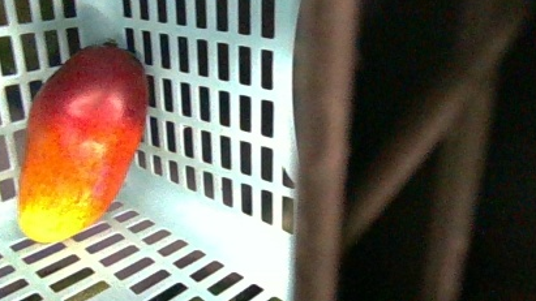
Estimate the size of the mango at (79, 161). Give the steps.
Physical size ≈ 10.9 cm
Edge pixels: (68, 236), (98, 45)
Apparent size = sqrt((98 - 68)^2 + (236 - 45)^2) = 193 px
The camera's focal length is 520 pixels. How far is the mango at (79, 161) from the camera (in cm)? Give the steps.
Depth = focal length * physical size / apparent size = 520 * 10.9 / 193 = 29.4 cm
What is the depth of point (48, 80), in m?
0.276
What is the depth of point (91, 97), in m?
0.272
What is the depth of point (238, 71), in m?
0.269
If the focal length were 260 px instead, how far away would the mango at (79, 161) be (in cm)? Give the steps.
Depth = focal length * physical size / apparent size = 260 * 10.9 / 193 = 14.7 cm
